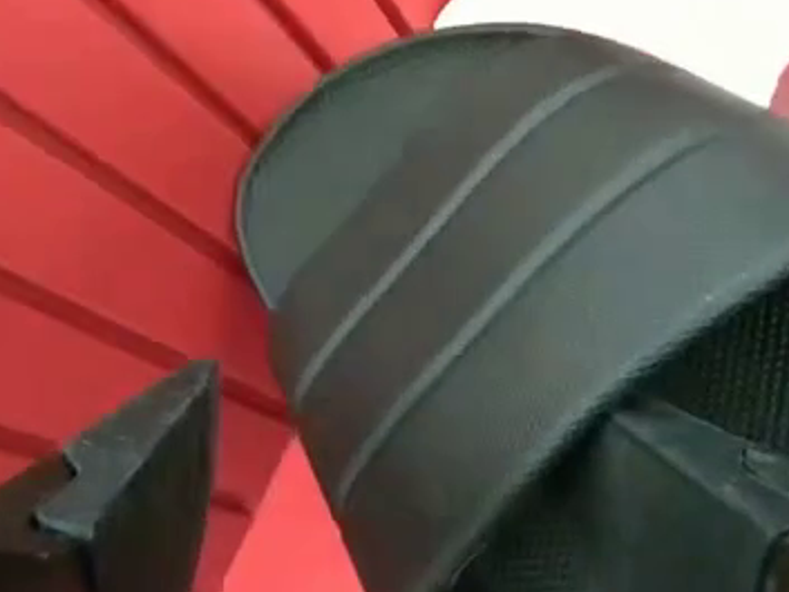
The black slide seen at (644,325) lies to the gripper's right.
